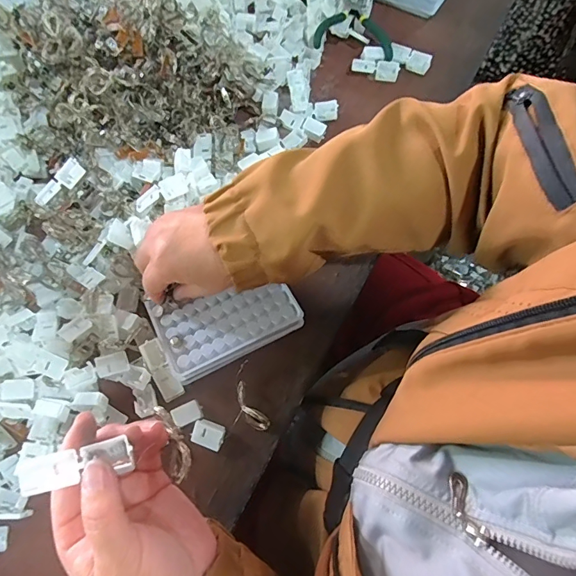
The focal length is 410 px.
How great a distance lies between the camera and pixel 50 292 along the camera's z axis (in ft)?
1.317

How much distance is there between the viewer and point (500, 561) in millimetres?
205

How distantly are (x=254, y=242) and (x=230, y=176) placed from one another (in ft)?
0.510

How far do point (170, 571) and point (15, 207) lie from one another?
1.219ft

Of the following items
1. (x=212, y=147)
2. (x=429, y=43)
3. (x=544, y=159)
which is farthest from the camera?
(x=429, y=43)

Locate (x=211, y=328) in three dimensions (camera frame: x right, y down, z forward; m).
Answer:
(-0.072, 0.038, 0.381)

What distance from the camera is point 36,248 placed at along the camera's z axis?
417mm

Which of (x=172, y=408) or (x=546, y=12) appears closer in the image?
(x=172, y=408)

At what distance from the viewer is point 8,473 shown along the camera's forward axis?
341 mm

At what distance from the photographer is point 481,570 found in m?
0.206

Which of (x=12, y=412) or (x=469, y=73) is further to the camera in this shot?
(x=469, y=73)

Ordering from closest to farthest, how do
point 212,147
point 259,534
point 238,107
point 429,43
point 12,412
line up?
point 12,412, point 259,534, point 212,147, point 238,107, point 429,43

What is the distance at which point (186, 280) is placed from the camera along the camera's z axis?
0.331m

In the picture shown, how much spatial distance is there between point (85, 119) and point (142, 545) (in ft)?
1.364

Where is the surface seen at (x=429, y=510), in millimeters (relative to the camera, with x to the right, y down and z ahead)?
(80, 126, 231)

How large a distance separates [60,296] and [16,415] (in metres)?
0.120

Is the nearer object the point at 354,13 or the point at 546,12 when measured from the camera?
the point at 354,13

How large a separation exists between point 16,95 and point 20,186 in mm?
97

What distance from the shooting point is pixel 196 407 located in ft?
1.192

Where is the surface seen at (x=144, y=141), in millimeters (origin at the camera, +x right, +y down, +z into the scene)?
(-151, -152, 436)

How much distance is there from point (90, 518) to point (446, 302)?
0.488 metres

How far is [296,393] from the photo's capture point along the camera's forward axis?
1.248 feet

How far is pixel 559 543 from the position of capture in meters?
0.186
